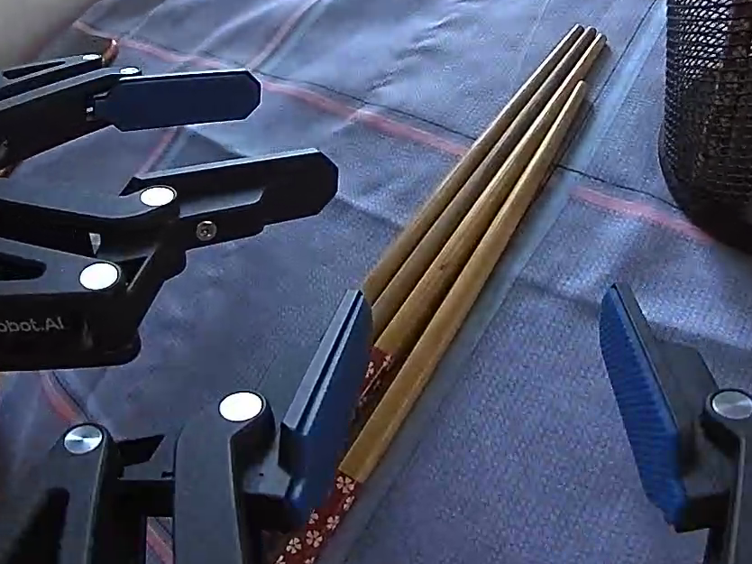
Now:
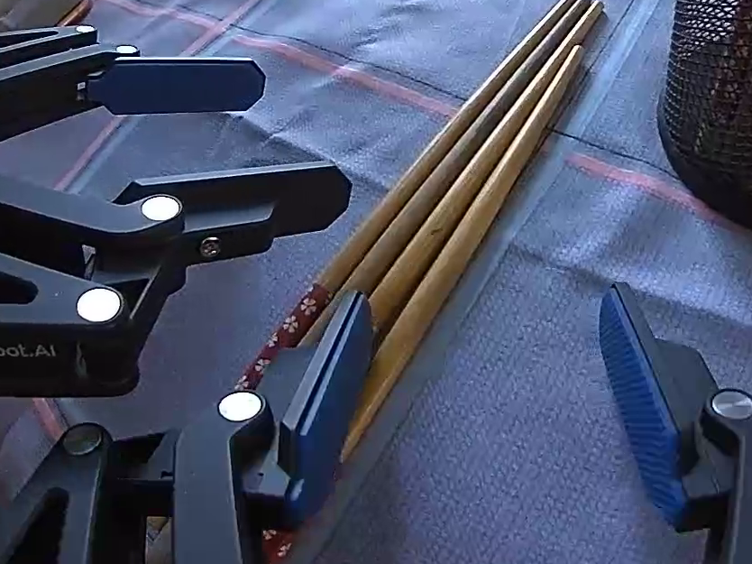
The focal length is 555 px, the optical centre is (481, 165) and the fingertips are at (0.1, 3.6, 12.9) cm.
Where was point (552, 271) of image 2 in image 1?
[556, 302]
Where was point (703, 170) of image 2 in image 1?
[701, 199]
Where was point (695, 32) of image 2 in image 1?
[687, 70]
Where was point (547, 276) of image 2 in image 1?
[552, 307]
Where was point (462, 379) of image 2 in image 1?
[472, 405]
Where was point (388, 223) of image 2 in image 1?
[402, 260]
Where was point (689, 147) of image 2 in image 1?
[686, 178]
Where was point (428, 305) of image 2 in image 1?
[439, 336]
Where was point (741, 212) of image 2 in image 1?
[739, 239]
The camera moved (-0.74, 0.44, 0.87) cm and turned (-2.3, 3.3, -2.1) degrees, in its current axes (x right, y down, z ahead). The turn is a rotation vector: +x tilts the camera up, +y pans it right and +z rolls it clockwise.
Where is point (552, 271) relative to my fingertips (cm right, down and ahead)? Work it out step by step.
Same point in image 1: (556, 302)
Lens distortion: small
With the camera's turn undone = (556, 302) rotated by (2.3, -3.3, 2.1) degrees = (519, 280)
Parallax in x = 519 - 552 = -33 px
Pixels from centre = 519 - 481 = 38 px
Depth = (focal length · move right - pixels from centre · move ahead) / parallax = (555 · (-0.74) - 38 · 0.87) / (-33) = (-410.7 - 33.06) / (-33) = -443.76 / (-33) = 13.4 cm
Right of the camera = (x - centre x) · depth / focal length = (552 - 481) · 13.4 / 555 = 1.7 cm
Down from the camera = (y - centre y) · depth / focal length = (271 - 165) · 13.4 / 555 = 2.6 cm
Offset = (right, down, depth) - fingertips = (1.7, 2.6, 13.4) - (0.1, 3.6, 12.9) = (1.6, -1.0, 0.5) cm
Is that point where the fingertips would close? maybe
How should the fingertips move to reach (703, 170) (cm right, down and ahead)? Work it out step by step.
Same point in image 1: (701, 199)
Lens distortion: small
With the camera's turn undone = (701, 199) rotated by (2.3, -3.3, 2.1) degrees = (663, 183)
Parallax in x = 663 - 703 = -40 px
Pixels from centre = 663 - 481 = 182 px
Depth = (focal length · move right - pixels from centre · move ahead) / parallax = (555 · (-0.74) - 182 · 0.87) / (-40) = (-410.7 - 158.34) / (-40) = -569.04 / (-40) = 14.2 cm
Right of the camera ≈ 6.0 cm
Down from the camera ≈ 0.1 cm
Offset = (right, down, depth) - fingertips = (6.0, 0.1, 14.2) - (0.1, 3.6, 12.9) = (5.9, -3.5, 1.3) cm
Is that point where the fingertips would close? no
